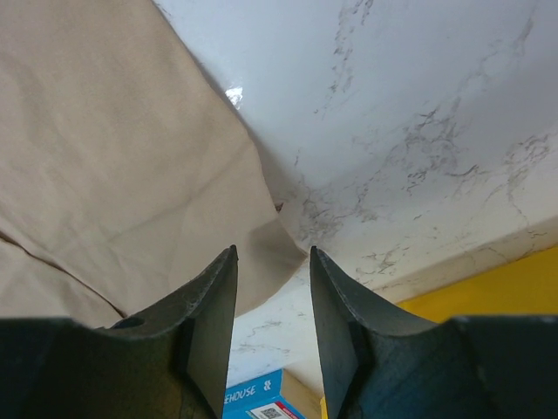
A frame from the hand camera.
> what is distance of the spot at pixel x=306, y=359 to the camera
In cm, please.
I'd say 25.3 cm.
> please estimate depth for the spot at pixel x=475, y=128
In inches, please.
About 5.9 in.
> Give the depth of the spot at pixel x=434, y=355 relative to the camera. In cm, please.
It's roughly 4.0 cm from the lens.
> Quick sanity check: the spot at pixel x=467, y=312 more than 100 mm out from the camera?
Yes
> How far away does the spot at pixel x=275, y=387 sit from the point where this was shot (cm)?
25.2 cm from the camera.
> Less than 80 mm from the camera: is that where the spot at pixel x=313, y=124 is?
No
